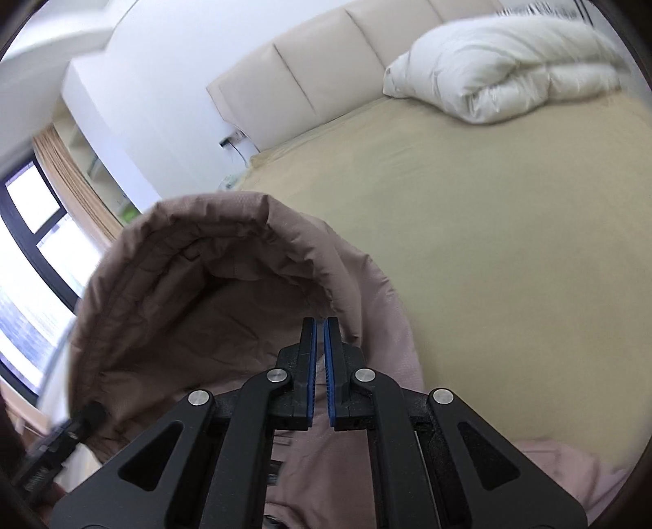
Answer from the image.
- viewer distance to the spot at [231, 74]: 119.1 centimeters
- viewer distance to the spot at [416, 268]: 30.2 centimeters
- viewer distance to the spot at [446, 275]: 27.0 centimeters
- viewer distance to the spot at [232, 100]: 133.5 centimeters
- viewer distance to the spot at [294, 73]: 110.2 centimeters
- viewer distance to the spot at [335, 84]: 109.0 centimeters
